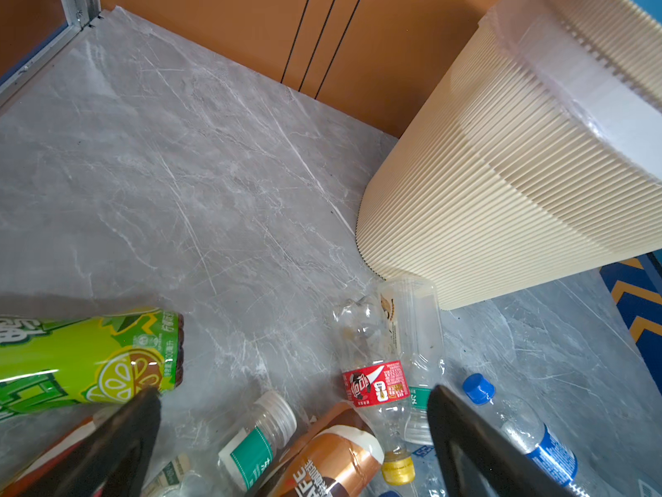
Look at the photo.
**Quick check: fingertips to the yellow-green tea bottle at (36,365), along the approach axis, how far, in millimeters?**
69

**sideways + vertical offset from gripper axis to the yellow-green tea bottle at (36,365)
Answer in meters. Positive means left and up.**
(+0.166, -0.059)

